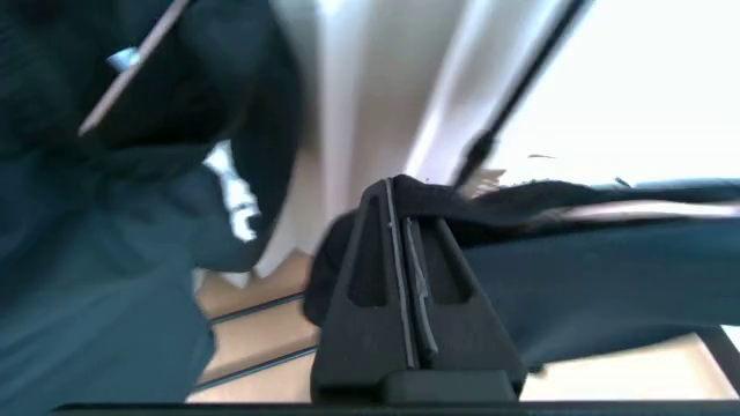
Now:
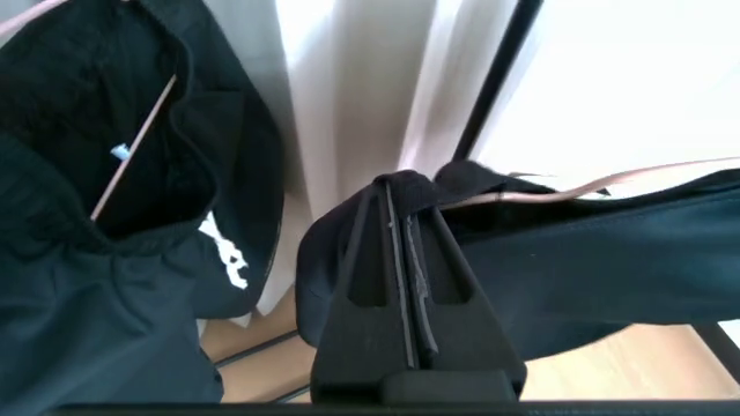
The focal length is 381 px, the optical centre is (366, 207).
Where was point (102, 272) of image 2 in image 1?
[89, 192]
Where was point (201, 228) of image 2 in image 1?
[209, 160]
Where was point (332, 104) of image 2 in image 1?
[360, 55]
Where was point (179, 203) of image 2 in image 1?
[186, 130]
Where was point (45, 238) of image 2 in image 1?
[18, 136]
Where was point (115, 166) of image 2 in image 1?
[117, 72]
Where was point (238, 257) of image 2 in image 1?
[249, 203]
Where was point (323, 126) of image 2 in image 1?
[348, 78]
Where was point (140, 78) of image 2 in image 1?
out of view
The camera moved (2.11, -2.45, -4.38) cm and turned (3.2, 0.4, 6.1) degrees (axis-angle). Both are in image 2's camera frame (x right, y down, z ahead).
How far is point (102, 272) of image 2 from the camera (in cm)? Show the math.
In image 1: (89, 192)
Lens distortion: small
Without the rotation = (89, 192) rotated by (-3.2, -0.4, -6.1) degrees = (86, 243)
Disparity in y = 243 - 272 = -29 px
Pixels from centre = 243 - 207 = 36 px
Depth = (focal length × move down - pixels from centre × move ahead) / disparity = (381 × (-2.45) - 36 × (-4.38)) / (-29) = (-933.45 - (-157.68)) / (-29) = -775.77 / (-29) = 26.8 cm
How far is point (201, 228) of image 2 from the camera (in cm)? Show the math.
In image 1: (209, 160)
Lens distortion: small
Without the rotation = (209, 160) rotated by (-3.2, -0.4, -6.1) degrees = (204, 198)
Disparity in y = 198 - 228 = -30 px
Pixels from centre = 198 - 207 = -9 px
Depth = (focal length × move down - pixels from centre × move ahead) / disparity = (381 × (-2.45) - (-9) × (-4.38)) / (-30) = (-933.45 - 39.42) / (-30) = -972.87 / (-30) = 32.4 cm
